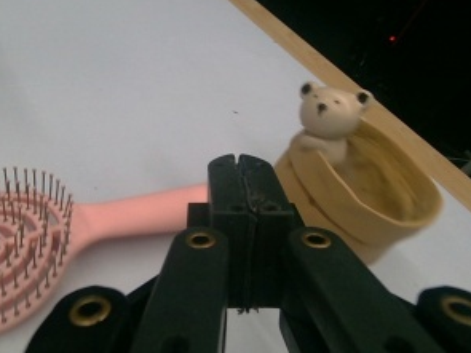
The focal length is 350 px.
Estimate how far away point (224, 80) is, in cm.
33.5
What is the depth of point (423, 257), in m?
0.252
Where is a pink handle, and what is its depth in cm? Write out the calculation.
Pixel: (149, 213)
Edges: (135, 196), (141, 234)
Apparent span = √((141 - 135)² + (234 - 196)²) = 38 px
Actual span ≈ 2.0 cm
Depth = focal length · actual span / apparent span = 350 · 2.0 / 38 = 18.4 cm
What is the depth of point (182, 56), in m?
0.342
